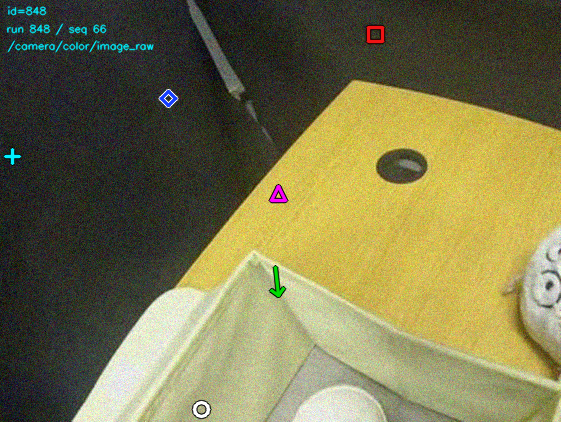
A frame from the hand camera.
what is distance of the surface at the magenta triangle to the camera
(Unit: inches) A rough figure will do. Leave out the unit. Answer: 22
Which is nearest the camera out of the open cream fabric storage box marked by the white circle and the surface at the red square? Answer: open cream fabric storage box marked by the white circle
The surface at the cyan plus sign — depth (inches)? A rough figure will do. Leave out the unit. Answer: 27
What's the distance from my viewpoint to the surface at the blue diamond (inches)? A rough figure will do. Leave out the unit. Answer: 33
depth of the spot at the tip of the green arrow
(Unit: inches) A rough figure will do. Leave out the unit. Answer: 12
